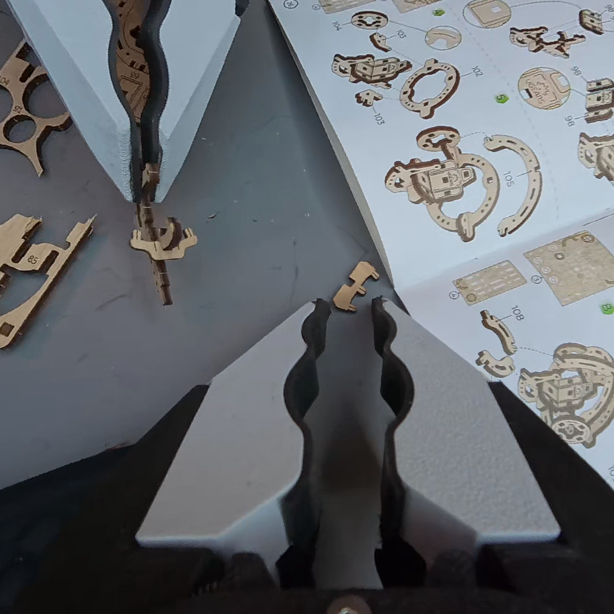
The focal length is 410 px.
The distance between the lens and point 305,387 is 10cm.
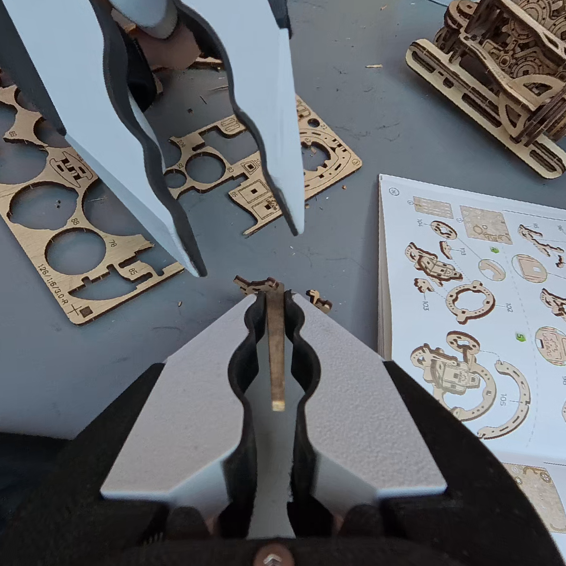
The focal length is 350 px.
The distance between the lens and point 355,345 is 10cm.
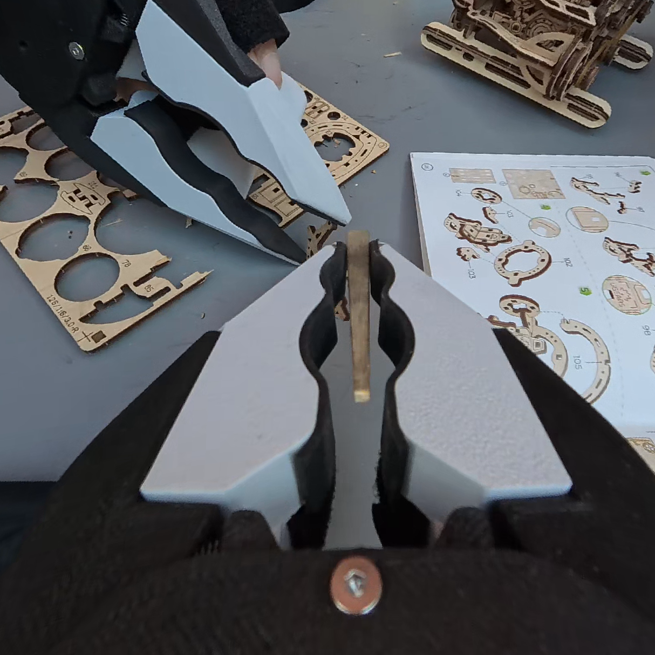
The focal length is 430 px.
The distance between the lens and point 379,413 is 17cm.
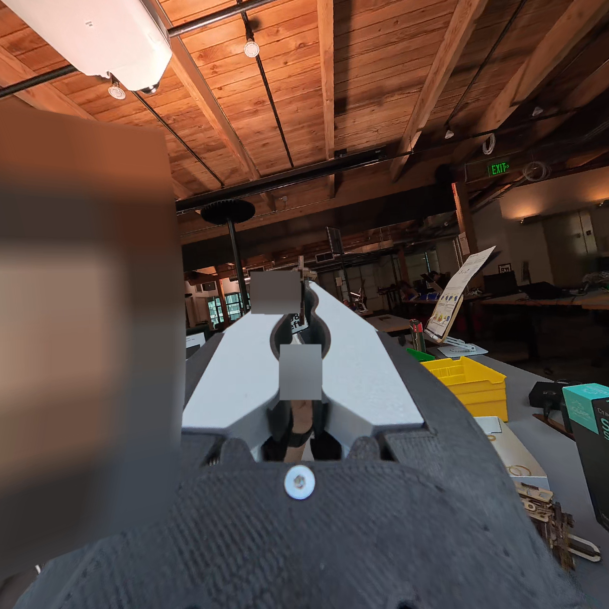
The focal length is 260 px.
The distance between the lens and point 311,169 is 384cm.
